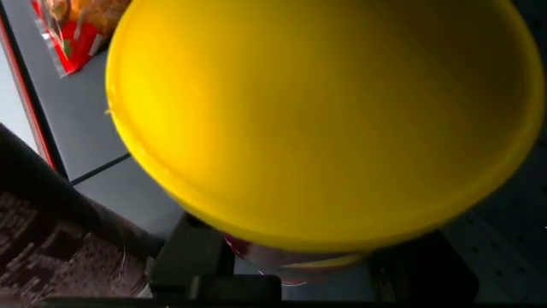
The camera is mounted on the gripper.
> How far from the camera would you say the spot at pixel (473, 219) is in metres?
~0.245 m
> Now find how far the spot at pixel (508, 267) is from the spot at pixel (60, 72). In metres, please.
~0.536 m
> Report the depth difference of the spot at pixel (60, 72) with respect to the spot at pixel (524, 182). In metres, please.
~0.180 m
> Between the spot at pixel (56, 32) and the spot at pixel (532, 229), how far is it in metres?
~0.523 m
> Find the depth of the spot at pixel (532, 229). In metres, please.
~0.207 m
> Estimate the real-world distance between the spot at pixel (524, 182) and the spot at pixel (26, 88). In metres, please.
~0.525 m
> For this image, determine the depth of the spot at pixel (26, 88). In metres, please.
~0.360 m
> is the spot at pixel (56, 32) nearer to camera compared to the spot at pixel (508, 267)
no
